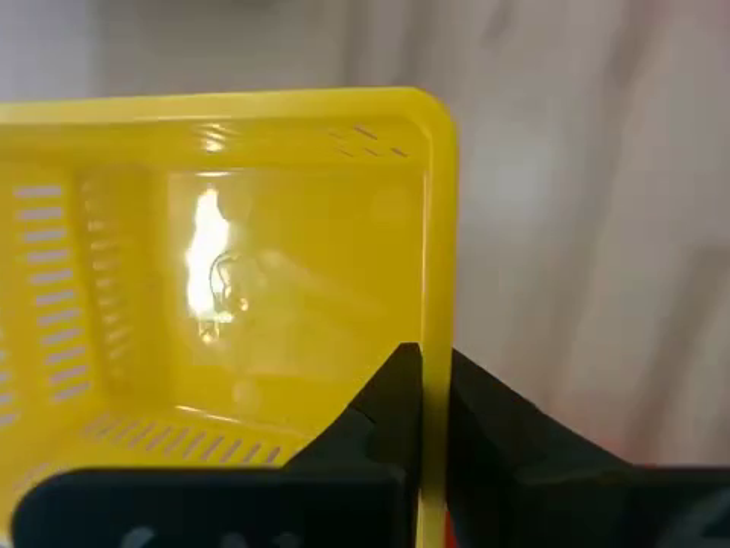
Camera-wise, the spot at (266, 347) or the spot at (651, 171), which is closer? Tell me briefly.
Going with the spot at (266, 347).
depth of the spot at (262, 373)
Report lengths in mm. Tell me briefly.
Roughly 223 millimetres from the viewpoint.
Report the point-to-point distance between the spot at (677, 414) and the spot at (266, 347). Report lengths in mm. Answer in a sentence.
I'd say 282 millimetres.
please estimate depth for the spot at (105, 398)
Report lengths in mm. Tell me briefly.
Somewhere near 240 millimetres.
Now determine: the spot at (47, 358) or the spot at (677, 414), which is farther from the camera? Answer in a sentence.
The farther one is the spot at (677, 414).
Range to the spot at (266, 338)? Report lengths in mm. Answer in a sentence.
The spot at (266, 338) sits about 221 millimetres away.
